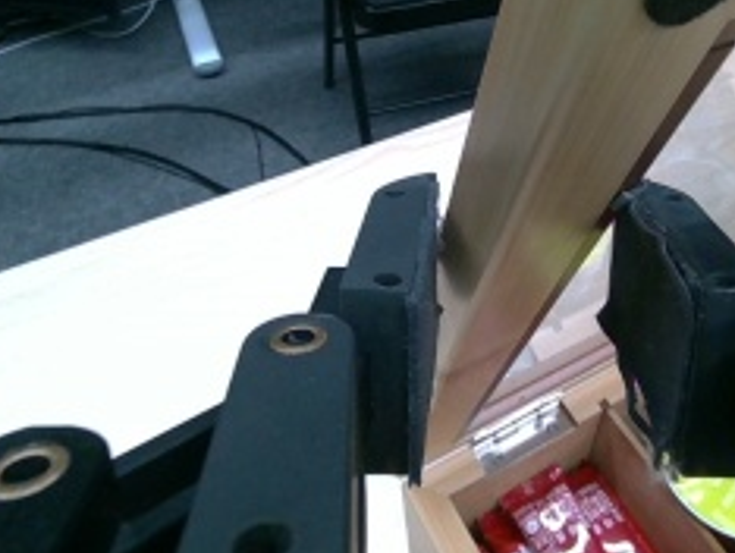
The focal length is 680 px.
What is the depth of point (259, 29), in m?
1.797
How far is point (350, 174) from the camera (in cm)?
45.8
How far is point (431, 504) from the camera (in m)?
0.227
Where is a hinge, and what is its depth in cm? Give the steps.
Location: (500, 444)
Opposite edges: (479, 456), (564, 408)
Apparent size = sqrt((564 - 479)**2 + (456 - 408)**2) = 98 px
Physical size ~ 3.6 cm
Distance from the camera = focal length * physical size / apparent size = 680 * 3.6 / 98 = 25.0 cm
